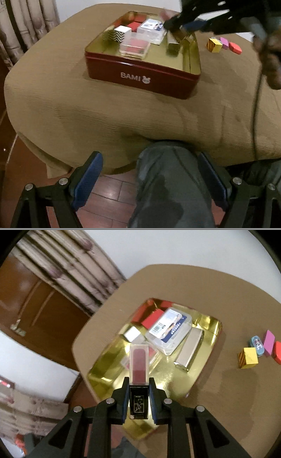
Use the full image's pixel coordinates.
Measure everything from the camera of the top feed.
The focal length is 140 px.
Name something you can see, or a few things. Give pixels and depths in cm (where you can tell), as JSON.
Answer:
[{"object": "curtain", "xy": [19, 10]}, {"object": "zigzag cube", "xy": [121, 34], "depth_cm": 25.1}, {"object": "red BAMI tin", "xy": [142, 76], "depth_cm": 19.4}]

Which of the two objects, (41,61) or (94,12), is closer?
(41,61)

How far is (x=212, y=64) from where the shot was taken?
0.928 feet

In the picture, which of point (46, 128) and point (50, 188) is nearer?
point (50, 188)

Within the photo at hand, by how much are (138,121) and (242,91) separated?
0.821 feet

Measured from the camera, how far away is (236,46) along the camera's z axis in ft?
1.109

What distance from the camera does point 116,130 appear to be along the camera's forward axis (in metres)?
0.205

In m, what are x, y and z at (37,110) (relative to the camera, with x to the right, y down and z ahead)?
(-0.216, -0.008, 0.225)

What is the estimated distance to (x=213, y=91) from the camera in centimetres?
23.4

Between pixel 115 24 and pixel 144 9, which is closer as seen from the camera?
pixel 115 24

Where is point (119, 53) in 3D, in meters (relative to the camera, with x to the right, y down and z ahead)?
(-0.045, -0.124, 0.257)

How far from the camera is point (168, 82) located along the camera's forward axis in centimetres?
19.1

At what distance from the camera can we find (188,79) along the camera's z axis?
17.6cm

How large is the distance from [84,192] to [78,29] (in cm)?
43.1

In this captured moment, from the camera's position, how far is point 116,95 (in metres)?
0.209

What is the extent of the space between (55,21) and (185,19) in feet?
2.777

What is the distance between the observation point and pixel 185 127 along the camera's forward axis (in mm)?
190

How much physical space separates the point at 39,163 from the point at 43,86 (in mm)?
678
